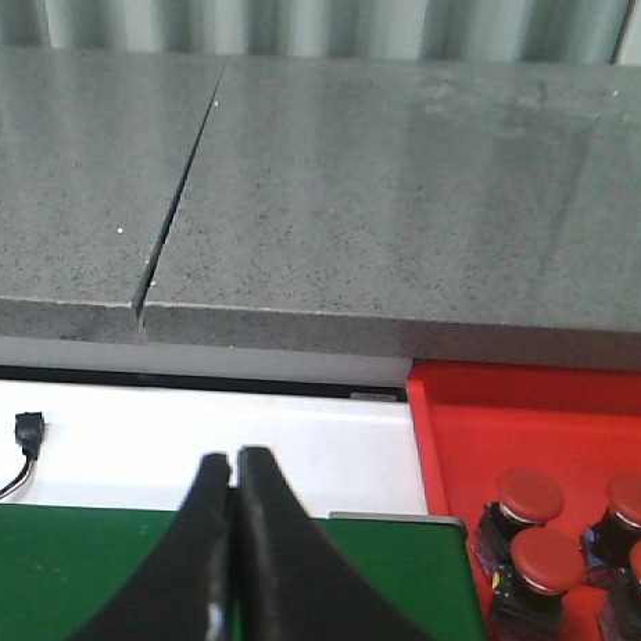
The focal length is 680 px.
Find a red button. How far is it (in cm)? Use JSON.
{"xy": [529, 493], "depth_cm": 40.1}
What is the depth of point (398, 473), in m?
0.51
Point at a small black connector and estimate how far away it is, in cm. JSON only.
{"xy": [29, 423], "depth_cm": 53.4}
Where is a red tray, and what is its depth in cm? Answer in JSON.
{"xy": [584, 426], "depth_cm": 54.4}
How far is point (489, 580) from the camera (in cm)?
43.2
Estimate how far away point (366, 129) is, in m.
0.79
